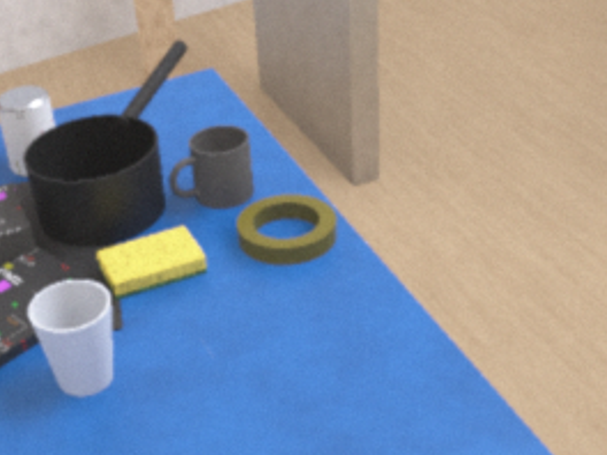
depth reading for the cup at x=77, y=348: 92.5 cm
sensor-to-pot at x=100, y=155 distance: 130.1 cm
the pot at x=100, y=155 to the can at x=24, y=120 straight line: 11.4 cm
depth of the point at x=97, y=106: 151.0 cm
the can at x=24, y=120 distance from lens: 129.0 cm
excess range of the point at x=146, y=219 relative to the point at x=474, y=414: 26.0 cm
depth reading for the point at x=19, y=244: 116.8 cm
distance from camera to the point at x=189, y=249: 113.0 cm
